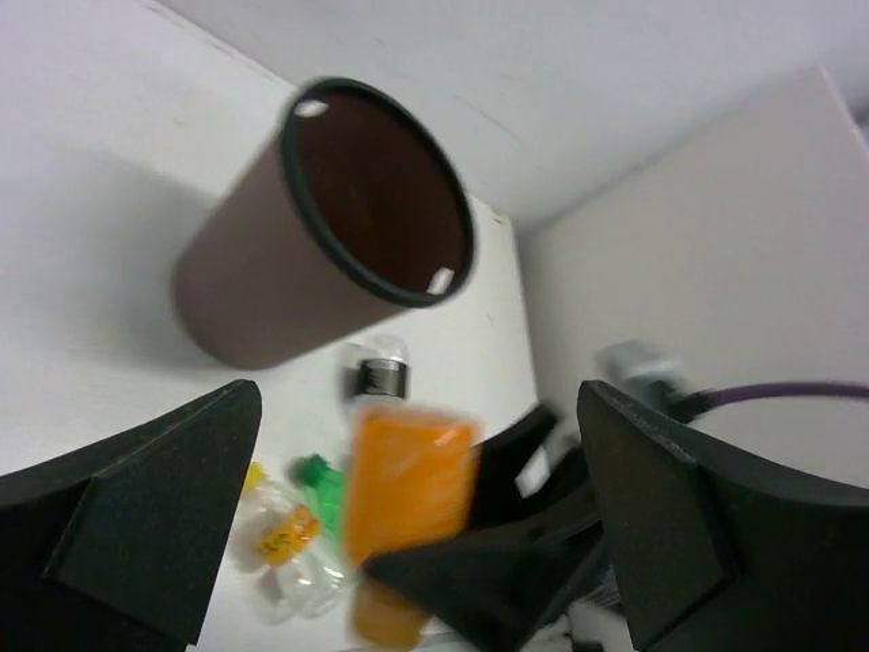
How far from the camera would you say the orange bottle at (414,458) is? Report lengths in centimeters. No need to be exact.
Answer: 25 cm
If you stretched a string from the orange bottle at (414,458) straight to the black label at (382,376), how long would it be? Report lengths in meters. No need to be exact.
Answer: 0.36 m
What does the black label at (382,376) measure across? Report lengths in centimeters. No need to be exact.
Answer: 6 cm
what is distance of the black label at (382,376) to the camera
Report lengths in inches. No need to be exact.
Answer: 24 in
